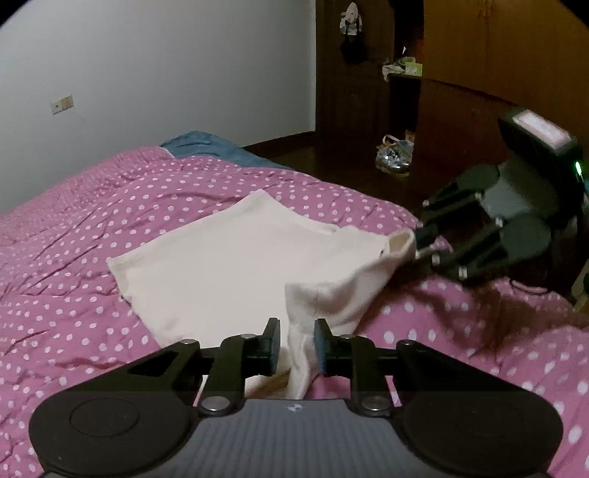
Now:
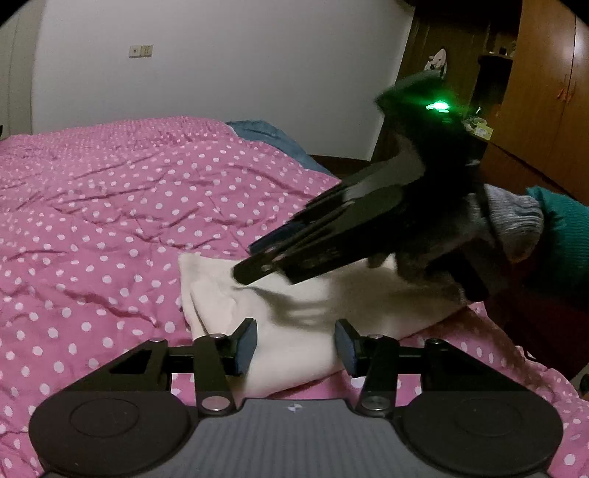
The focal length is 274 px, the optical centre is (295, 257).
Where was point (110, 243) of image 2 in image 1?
[80, 309]
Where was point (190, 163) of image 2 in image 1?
[124, 209]
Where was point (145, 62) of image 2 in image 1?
[69, 113]
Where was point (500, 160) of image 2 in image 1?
[438, 92]
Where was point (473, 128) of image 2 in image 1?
[403, 68]
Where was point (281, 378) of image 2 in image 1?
hidden
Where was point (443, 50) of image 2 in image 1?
[352, 4]
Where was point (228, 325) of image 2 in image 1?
hidden
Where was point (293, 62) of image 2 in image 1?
[210, 62]
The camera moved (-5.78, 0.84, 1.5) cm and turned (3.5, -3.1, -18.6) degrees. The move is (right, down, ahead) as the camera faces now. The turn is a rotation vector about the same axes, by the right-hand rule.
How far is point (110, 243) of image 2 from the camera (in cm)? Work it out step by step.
In image 1: (80, 309)
Lens distortion: too large to triangulate
Estimated depth: about 26.2 cm
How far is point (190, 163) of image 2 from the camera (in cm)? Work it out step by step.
In image 1: (124, 209)
Lens distortion: too large to triangulate
Estimated depth: about 37.8 cm
